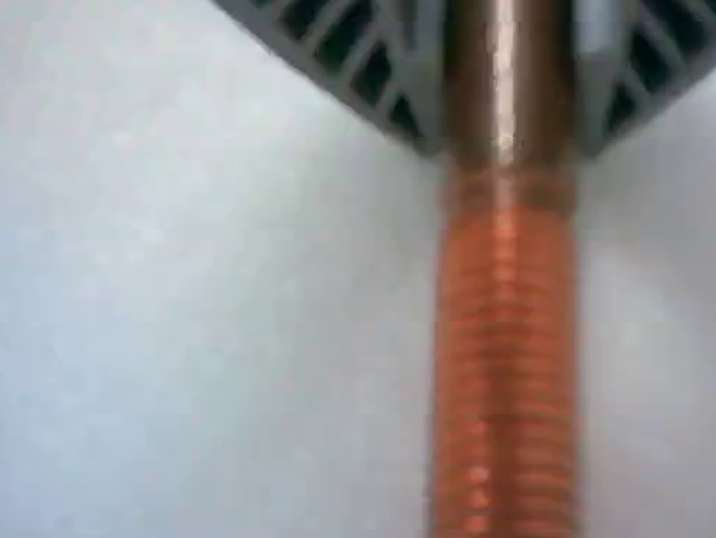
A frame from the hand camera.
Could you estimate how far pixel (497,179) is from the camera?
Estimated at 90 mm.
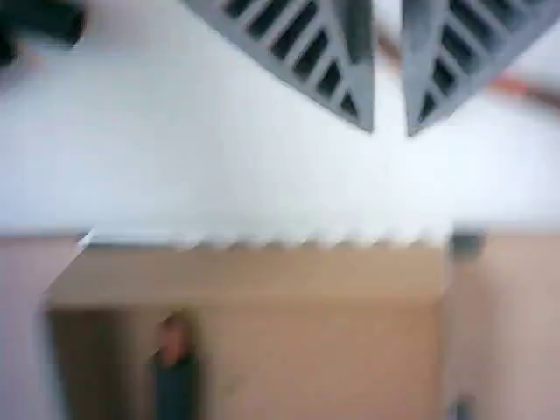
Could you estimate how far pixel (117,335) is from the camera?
Estimated at 293 mm.
